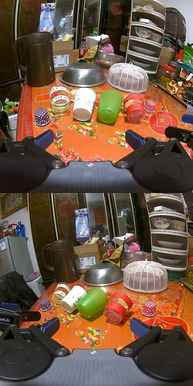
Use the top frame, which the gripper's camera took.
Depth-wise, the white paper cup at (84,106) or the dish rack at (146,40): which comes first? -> The white paper cup is the nearer one.
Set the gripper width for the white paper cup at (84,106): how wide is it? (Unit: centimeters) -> 5.6 cm, roughly.
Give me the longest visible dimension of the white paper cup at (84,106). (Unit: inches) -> About 3.9 in.
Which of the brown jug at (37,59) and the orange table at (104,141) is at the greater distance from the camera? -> The brown jug is further.
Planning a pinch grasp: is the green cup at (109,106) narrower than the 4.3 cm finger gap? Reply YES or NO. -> NO
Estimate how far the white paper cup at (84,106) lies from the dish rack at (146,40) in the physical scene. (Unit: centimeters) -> Roughly 54.1 cm.
